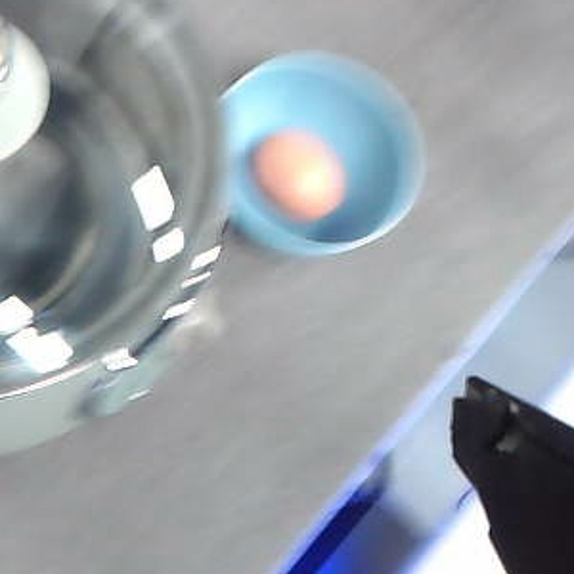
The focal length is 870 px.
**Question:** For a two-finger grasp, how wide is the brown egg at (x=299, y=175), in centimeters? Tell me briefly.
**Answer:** About 5.8 cm across.

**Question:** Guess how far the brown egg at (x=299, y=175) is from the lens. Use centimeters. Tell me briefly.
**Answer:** The camera is 51.5 cm from the brown egg at (x=299, y=175).

